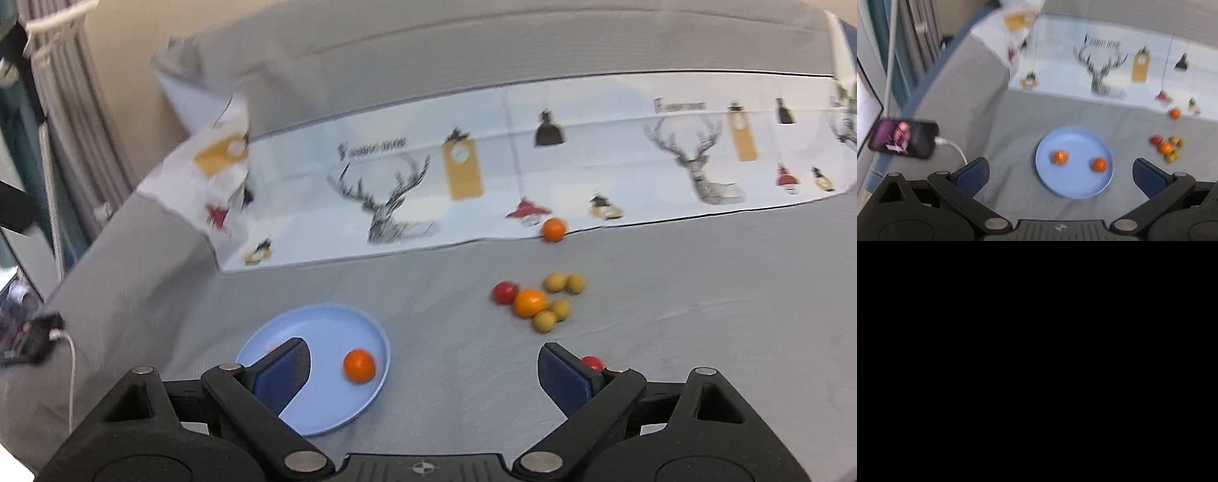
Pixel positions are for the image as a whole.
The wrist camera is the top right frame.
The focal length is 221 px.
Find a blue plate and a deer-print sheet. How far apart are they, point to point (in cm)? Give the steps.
Blue plate: pixel (1077, 186), depth ≈ 49.9 cm
Deer-print sheet: pixel (1098, 62), depth ≈ 77.0 cm
Offset in the image plane ≈ 35.9 cm
Depth offset = 77.0 - 49.9 = 27.1 cm
Distance = √(offset in the image plane² + depth offset²) = √(35.9² + 27.1²) = 45.0 cm
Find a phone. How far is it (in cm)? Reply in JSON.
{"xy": [904, 138], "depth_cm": 32.7}
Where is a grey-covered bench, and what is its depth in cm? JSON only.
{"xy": [998, 116], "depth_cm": 59.3}
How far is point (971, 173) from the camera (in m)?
0.111
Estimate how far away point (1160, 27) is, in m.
0.677
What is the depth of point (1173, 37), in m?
0.689
